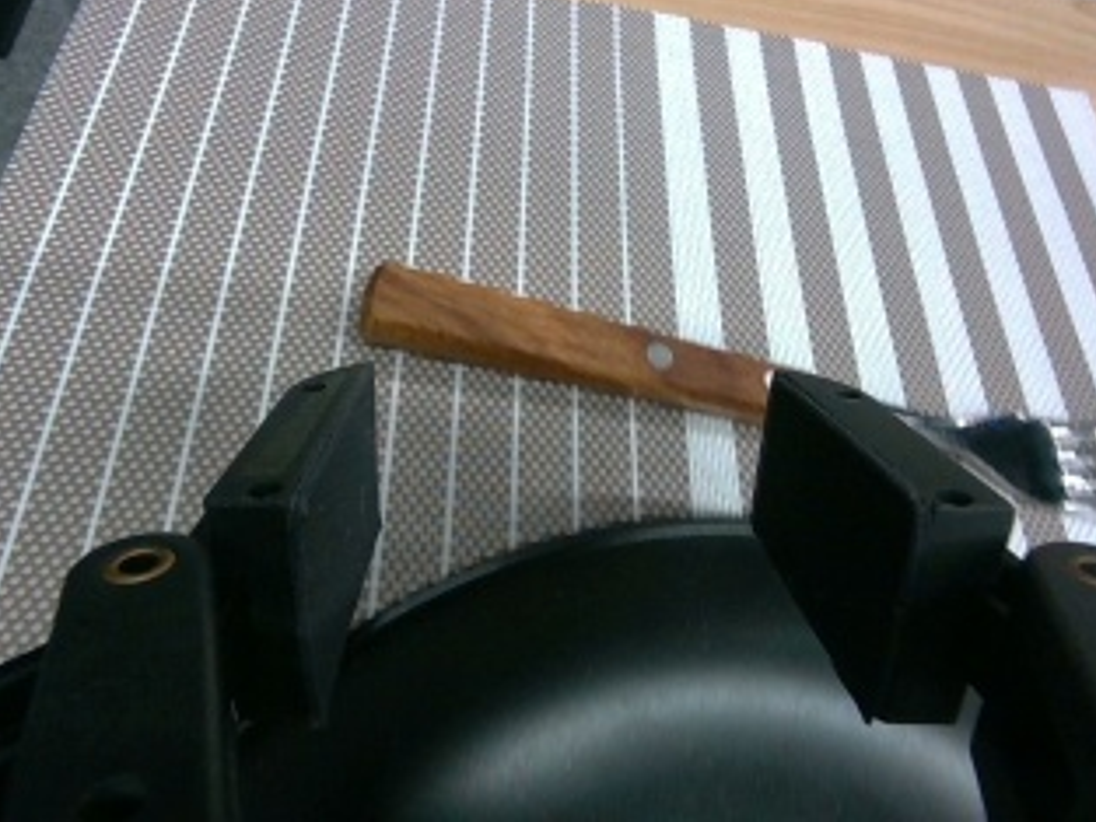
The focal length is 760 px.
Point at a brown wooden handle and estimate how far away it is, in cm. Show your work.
Location: (435, 316)
Endpoints: (559, 378), (574, 313)
Size in the image = √((574 − 559)² + (378 − 313)²) = 67 px
Real size ≈ 1.4 cm
Depth = focal length × real size / size in the image = 760 × 1.4 / 67 = 15.9 cm
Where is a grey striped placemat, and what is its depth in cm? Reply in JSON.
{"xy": [842, 211], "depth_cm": 20.3}
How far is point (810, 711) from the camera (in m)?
0.11
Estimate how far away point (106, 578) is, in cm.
6.7
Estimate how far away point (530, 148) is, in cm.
19.3
